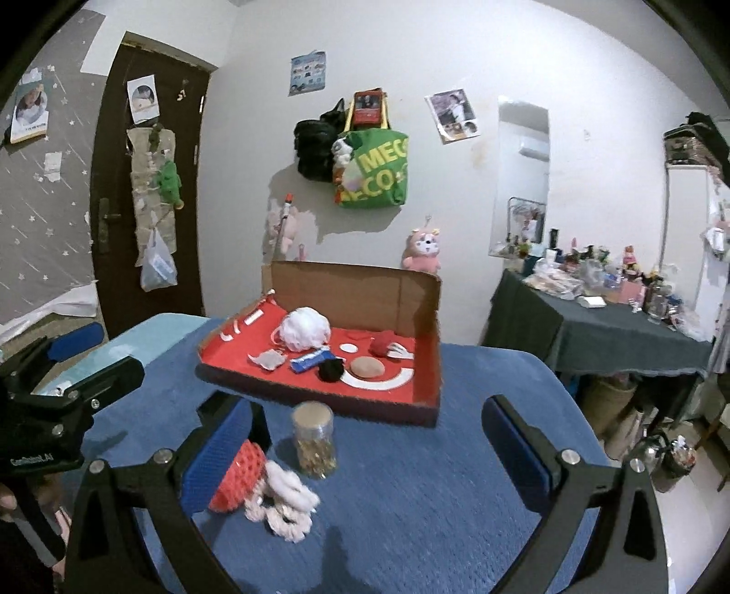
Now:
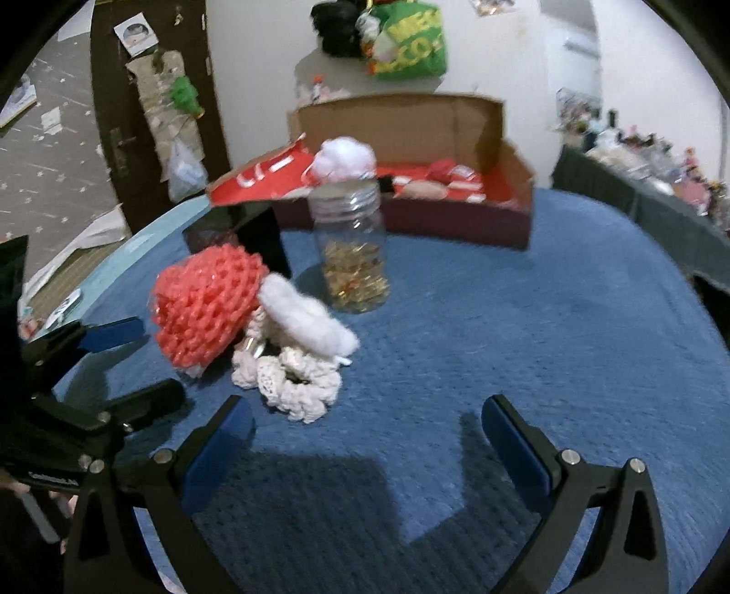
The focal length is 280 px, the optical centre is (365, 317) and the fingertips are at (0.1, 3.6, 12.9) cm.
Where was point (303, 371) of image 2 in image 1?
[292, 517]
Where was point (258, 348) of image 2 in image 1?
[259, 499]
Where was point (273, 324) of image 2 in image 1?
[273, 492]
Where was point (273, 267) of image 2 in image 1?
[262, 442]
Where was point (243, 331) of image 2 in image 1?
[250, 488]
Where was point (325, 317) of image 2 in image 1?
[301, 487]
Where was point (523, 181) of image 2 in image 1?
[438, 379]
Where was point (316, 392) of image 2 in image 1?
[299, 527]
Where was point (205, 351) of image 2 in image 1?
[235, 504]
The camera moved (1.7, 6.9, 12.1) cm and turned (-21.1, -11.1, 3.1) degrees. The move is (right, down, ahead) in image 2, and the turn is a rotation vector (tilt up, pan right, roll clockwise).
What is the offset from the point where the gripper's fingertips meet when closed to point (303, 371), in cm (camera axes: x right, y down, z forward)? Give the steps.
Same point in image 1: (292, 517)
Lens distortion: too large to triangulate
Depth by eye ≈ 12.5 cm
Right of the camera ≈ -2.9 cm
Down from the camera ≈ 2.5 cm
Offset = (right, down, depth) − fingertips = (-2.9, 2.5, 12.5) − (0.1, 3.6, 12.9) = (-3.0, -1.1, -0.4) cm
If I closed now, would that point be between the fingertips? maybe
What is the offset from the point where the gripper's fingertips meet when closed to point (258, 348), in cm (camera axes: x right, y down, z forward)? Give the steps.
Same point in image 1: (259, 499)
Lens distortion: too large to triangulate
Depth by eye ≈ 15.2 cm
Right of the camera ≈ -6.2 cm
Down from the camera ≈ 1.8 cm
Offset = (right, down, depth) − fingertips = (-6.2, 1.8, 15.2) − (0.1, 3.6, 12.9) = (-6.3, -1.8, 2.3) cm
If I closed now, would that point be between the fingertips? no
